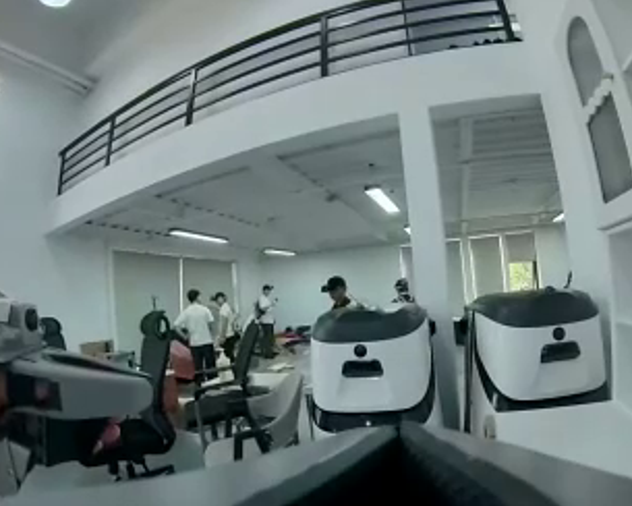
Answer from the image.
Q1. How far do you reckon the point at (492, 328) is from the point at (411, 212)?
Options: 0.20 m | 0.34 m | 1.00 m | 0.58 m
A1. 1.00 m

Q2. Depth to the point at (384, 63), please.
Options: 2.05 m | 1.26 m
A2. 2.05 m

Q3. Depth to the point at (324, 113), please.
Options: 1.36 m | 0.83 m | 2.22 m
A3. 2.22 m

Q4. From where this photo was taken, how far away is the point at (510, 245)?
Options: 9.97 m | 2.39 m | 4.88 m | 20.37 m
A4. 4.88 m

Q5. Depth to the point at (411, 212), please.
Options: 1.88 m | 8.92 m | 5.31 m | 3.16 m
A5. 1.88 m

Q6. From the viewpoint of this shot, is the point at (492, 328) under 2.3 m away?
Options: Yes | No
A6. Yes

